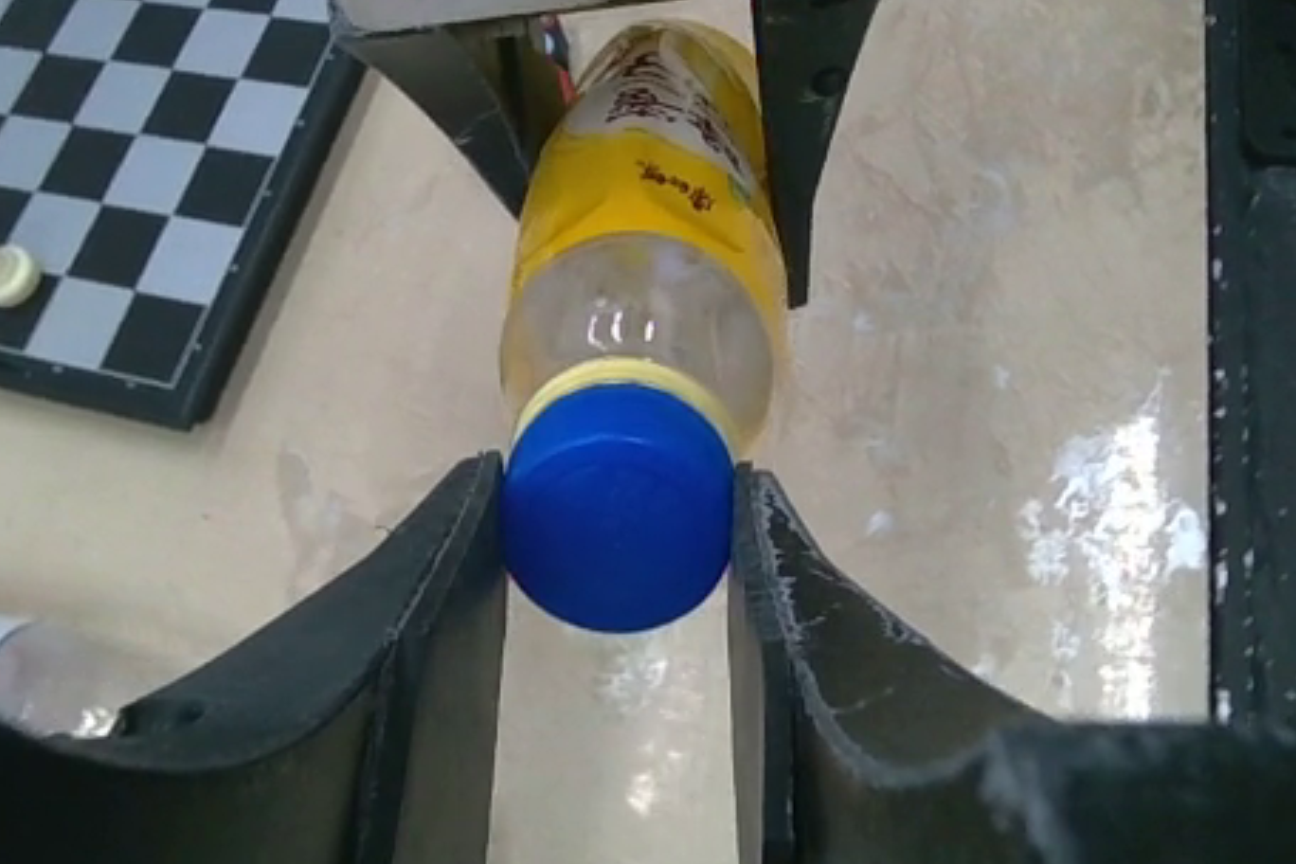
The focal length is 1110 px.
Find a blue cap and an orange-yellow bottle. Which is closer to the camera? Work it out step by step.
Blue cap: pixel (618, 495), depth ~ 14.1 cm
Orange-yellow bottle: pixel (643, 339), depth ~ 16.6 cm
Compare the depths: 14.1 < 16.6
Closer: blue cap
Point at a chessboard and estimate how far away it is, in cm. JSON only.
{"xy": [120, 98], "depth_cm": 49.5}
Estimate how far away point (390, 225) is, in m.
0.469
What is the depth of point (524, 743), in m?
0.371
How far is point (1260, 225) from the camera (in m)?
0.408
